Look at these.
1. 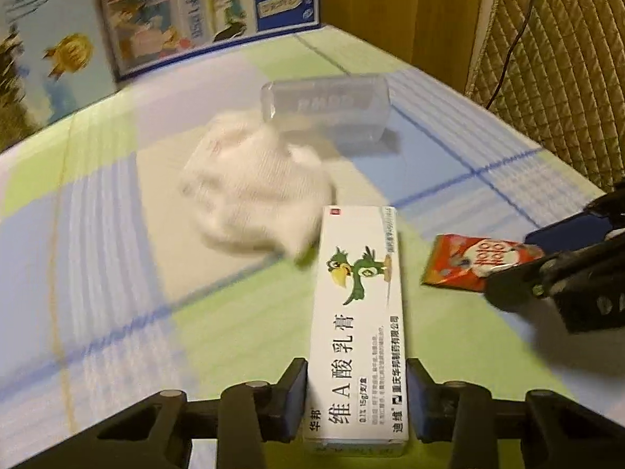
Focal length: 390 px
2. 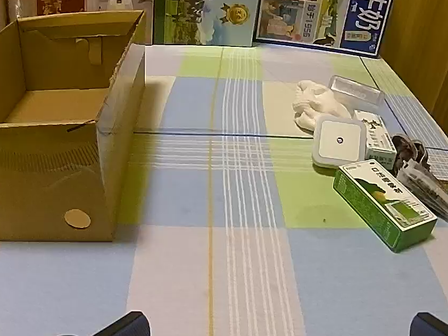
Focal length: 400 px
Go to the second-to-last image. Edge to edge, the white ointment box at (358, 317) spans 0.04 m.
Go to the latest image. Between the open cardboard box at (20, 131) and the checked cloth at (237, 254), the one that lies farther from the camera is the checked cloth.
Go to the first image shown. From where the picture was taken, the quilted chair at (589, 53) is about 0.52 m away.
